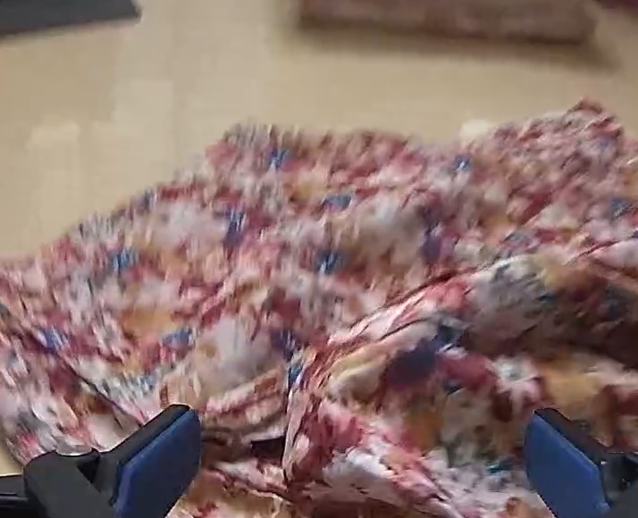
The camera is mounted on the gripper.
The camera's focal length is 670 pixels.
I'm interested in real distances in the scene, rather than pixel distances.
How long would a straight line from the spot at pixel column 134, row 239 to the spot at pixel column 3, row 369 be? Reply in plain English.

The distance is about 8.6 centimetres.

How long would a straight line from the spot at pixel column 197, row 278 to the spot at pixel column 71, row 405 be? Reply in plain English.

The distance is about 7.5 centimetres.

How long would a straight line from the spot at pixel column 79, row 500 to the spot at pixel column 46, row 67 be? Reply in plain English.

The distance is about 39.7 centimetres.

